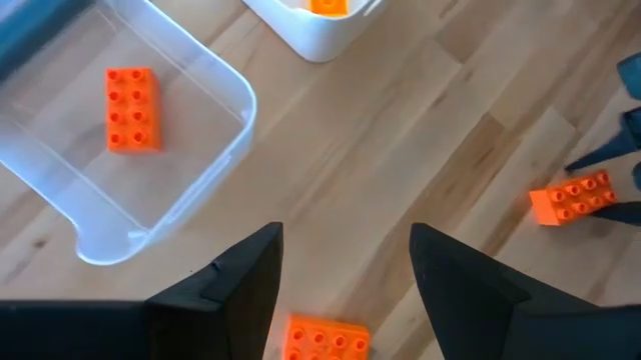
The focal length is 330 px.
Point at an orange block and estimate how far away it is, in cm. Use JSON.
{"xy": [573, 199], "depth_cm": 27.5}
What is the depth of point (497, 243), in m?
0.283
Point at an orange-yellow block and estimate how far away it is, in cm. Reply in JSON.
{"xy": [132, 84], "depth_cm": 24.1}
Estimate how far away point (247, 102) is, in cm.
27.3
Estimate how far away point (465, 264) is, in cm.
7.6
